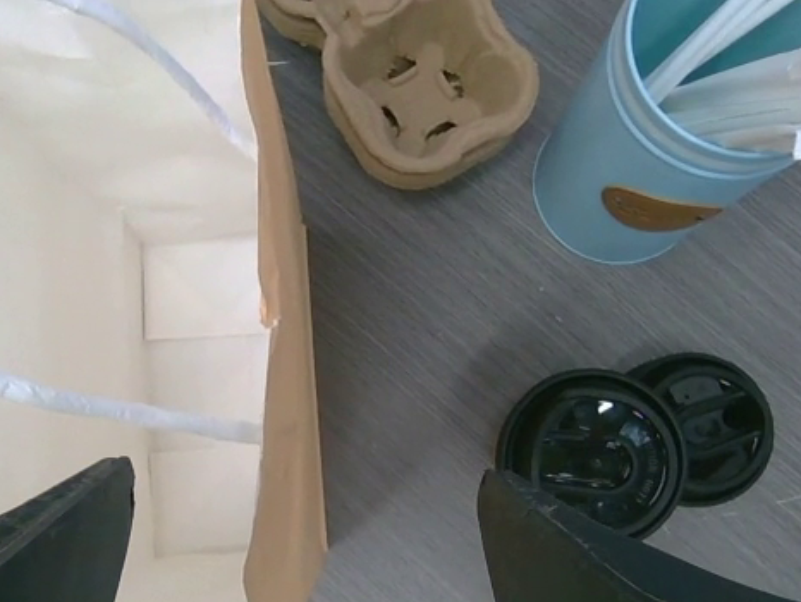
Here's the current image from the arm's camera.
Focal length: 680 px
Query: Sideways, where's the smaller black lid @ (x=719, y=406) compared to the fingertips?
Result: Right by 0.227 meters
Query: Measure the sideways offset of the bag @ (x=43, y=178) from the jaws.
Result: Left by 0.118 meters
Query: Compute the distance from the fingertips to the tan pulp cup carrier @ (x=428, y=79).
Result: 0.343 meters
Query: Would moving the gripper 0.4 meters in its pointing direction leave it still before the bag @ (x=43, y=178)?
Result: No
